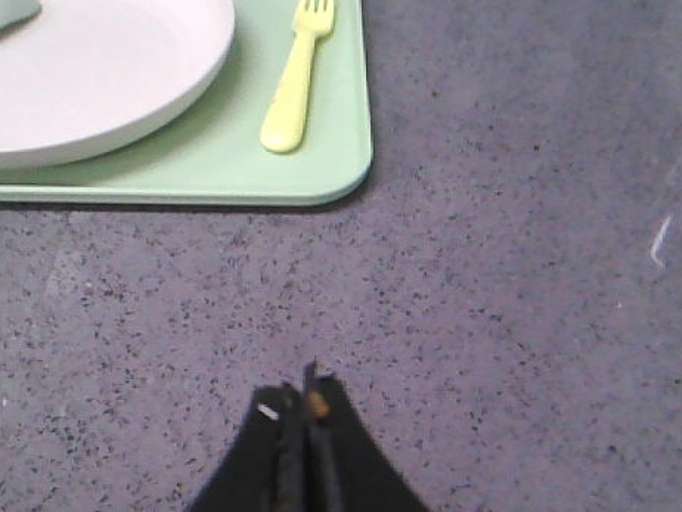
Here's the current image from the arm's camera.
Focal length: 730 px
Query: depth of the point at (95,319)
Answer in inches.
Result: 12
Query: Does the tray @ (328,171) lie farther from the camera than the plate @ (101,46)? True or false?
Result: False.
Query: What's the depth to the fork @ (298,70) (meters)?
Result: 0.42
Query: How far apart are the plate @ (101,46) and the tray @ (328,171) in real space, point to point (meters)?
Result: 0.18
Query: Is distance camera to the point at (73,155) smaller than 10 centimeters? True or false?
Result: False.
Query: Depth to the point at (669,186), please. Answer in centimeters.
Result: 38
